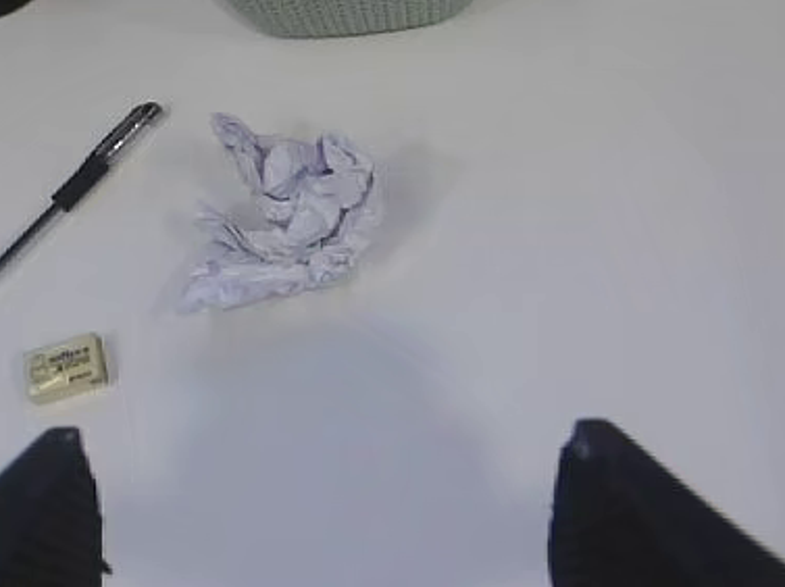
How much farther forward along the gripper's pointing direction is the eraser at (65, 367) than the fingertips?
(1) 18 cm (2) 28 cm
(2)
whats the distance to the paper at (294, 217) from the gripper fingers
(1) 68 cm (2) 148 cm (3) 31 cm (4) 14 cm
(3)
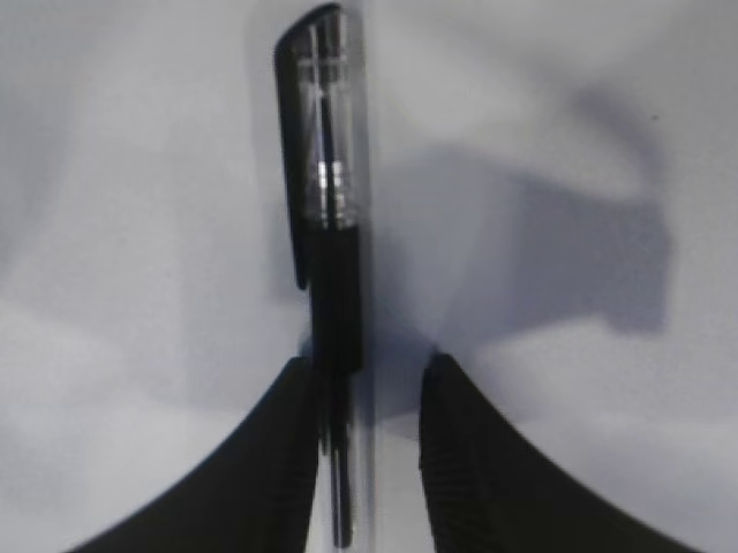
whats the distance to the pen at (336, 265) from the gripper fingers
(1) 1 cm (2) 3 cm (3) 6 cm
(2)
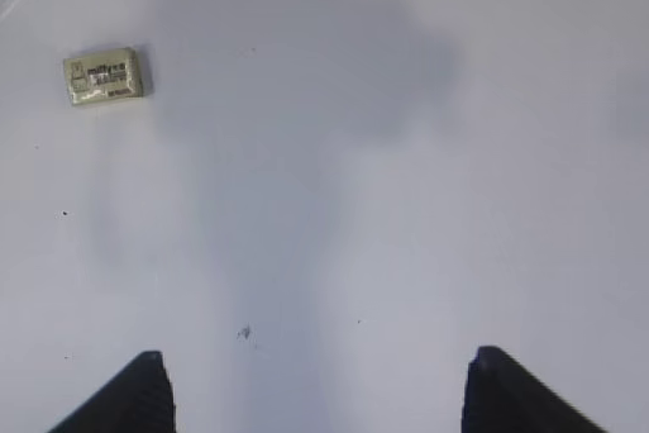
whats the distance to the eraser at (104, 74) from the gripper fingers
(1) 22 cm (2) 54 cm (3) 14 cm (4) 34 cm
(1)
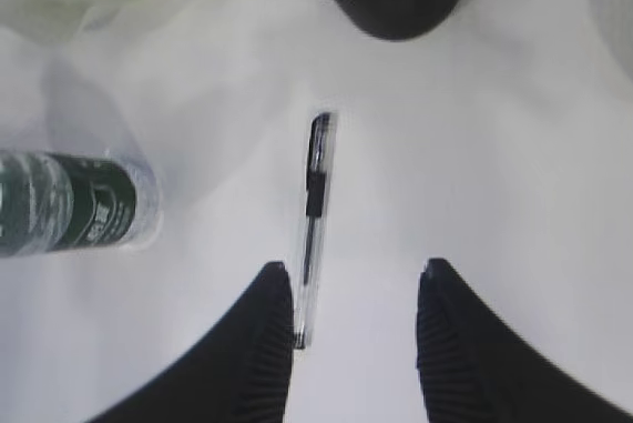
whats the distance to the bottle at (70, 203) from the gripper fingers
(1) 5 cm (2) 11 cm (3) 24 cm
(3)
